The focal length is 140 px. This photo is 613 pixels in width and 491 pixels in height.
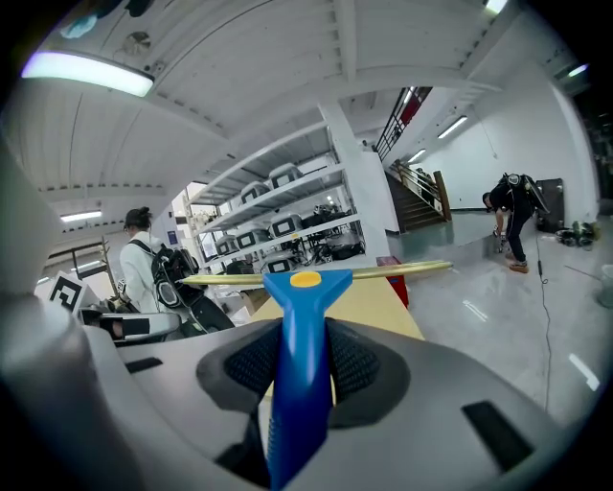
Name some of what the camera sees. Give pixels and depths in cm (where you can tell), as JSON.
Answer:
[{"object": "worktop", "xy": [383, 308], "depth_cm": 39.8}, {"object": "squeegee", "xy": [305, 315]}, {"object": "blade", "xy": [403, 270]}]

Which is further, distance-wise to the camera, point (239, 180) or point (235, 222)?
point (235, 222)

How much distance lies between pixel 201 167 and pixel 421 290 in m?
3.832

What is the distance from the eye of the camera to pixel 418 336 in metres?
0.248

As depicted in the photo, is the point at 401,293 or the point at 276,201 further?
the point at 276,201

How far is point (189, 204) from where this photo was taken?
1555mm

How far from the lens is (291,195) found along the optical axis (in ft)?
5.043

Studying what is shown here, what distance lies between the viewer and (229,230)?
219.2cm

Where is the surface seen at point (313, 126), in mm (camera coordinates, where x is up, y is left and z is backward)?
(1041, -66, -1018)

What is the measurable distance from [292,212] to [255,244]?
523mm

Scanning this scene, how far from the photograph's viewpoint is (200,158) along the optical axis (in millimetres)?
1970

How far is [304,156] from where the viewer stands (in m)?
1.565

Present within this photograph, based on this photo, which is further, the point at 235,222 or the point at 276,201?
the point at 235,222

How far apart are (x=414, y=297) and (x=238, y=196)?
2736mm

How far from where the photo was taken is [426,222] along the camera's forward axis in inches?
117.21

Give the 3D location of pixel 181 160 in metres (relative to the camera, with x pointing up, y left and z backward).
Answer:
(1.552, 2.206, -1.851)

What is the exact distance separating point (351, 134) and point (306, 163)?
0.637 metres

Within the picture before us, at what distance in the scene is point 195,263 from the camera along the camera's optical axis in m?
4.201
